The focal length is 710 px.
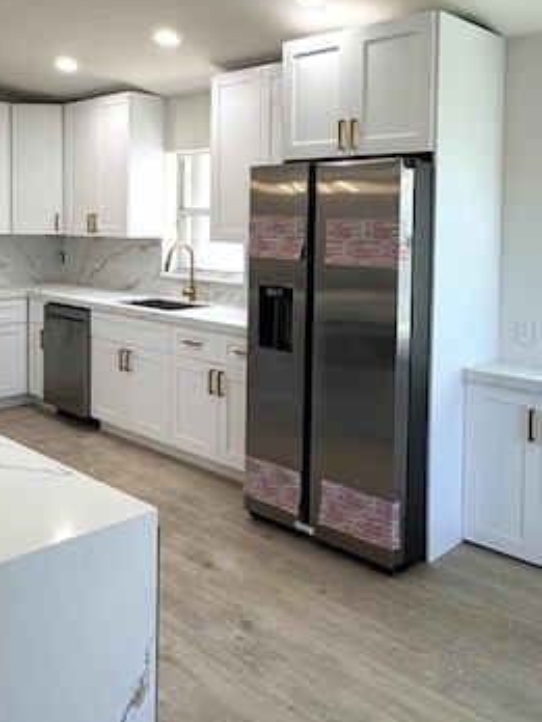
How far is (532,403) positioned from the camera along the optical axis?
307 centimetres

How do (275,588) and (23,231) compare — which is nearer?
(275,588)

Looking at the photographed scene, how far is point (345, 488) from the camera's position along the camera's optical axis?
10.7ft

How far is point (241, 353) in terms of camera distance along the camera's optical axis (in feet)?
13.0

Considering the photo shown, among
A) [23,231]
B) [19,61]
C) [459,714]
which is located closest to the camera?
[459,714]

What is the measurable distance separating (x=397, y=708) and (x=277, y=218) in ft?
6.60

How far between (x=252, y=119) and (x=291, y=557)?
7.54ft

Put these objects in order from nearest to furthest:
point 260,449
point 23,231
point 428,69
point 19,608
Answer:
point 19,608 < point 428,69 < point 260,449 < point 23,231

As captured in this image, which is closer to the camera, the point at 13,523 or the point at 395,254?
the point at 13,523

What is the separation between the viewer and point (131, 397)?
4.77 meters

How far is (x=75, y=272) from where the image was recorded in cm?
615

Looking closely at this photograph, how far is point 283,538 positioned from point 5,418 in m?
2.83

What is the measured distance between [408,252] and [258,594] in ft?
4.92

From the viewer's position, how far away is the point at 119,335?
15.7 feet

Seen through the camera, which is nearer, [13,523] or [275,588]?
[13,523]

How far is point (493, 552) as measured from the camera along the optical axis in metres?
3.35

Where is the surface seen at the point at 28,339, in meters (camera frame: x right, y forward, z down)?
(-1.85, 5.63, -0.23)

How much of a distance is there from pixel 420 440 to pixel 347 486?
39cm

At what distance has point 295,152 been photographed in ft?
11.1

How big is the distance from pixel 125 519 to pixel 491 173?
2520 millimetres

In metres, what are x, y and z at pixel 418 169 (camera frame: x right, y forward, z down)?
(0.64, 2.91, -0.84)

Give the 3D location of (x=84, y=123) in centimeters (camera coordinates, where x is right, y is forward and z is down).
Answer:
(-140, 521, -183)

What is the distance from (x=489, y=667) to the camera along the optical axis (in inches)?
101
